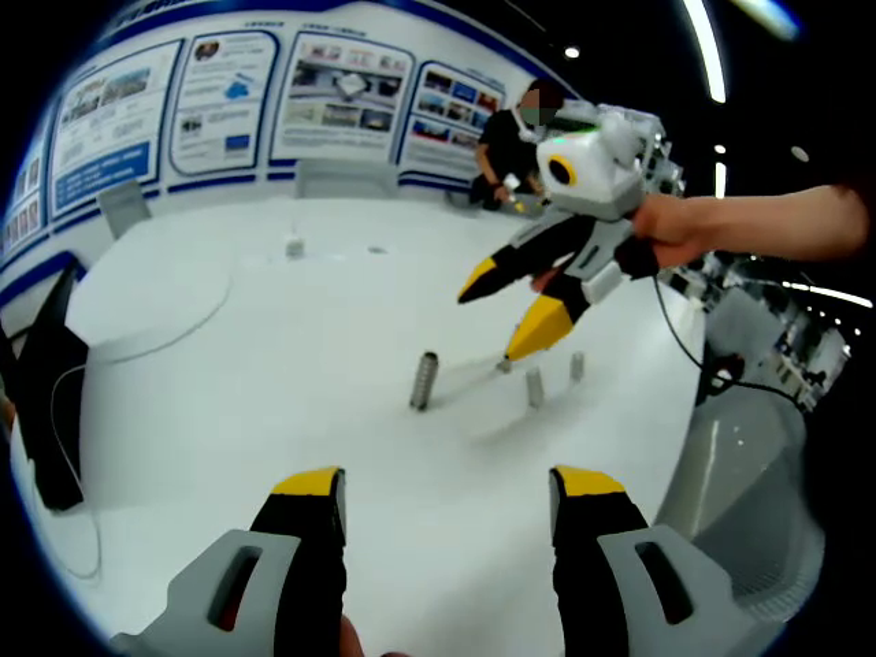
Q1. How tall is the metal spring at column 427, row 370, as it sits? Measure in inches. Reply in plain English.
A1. I'd say 2.2 in.

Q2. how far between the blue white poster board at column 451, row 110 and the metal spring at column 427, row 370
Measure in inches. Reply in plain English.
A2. Around 102.7 in.

